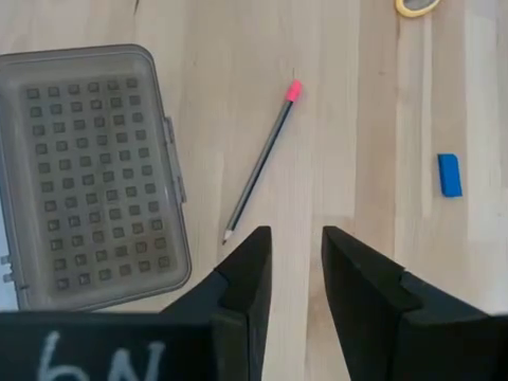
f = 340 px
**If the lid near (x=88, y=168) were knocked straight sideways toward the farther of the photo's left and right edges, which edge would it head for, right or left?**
right

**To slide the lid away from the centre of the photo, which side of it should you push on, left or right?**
right

